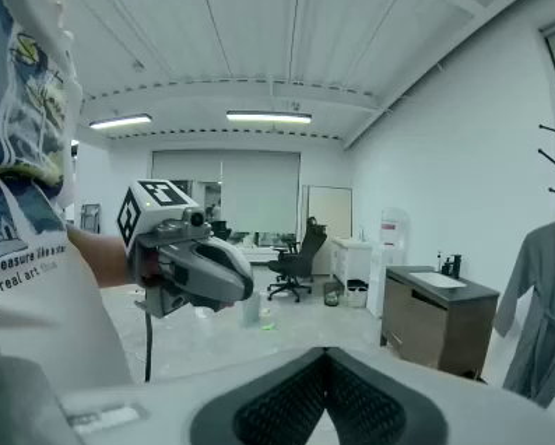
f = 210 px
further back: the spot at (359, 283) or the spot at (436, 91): spot at (359, 283)
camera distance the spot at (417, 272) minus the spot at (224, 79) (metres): -1.23
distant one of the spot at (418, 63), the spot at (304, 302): spot at (304, 302)
